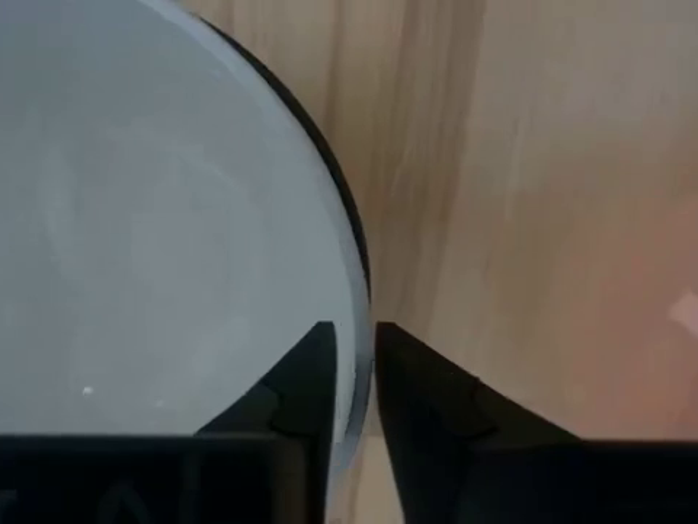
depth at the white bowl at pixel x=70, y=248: 166 millimetres
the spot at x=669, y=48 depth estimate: 173 millimetres
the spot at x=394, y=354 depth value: 87 millimetres
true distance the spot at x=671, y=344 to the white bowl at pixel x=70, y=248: 245 millimetres
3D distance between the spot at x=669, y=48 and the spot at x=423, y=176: 95 millimetres
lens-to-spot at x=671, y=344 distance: 207 millimetres
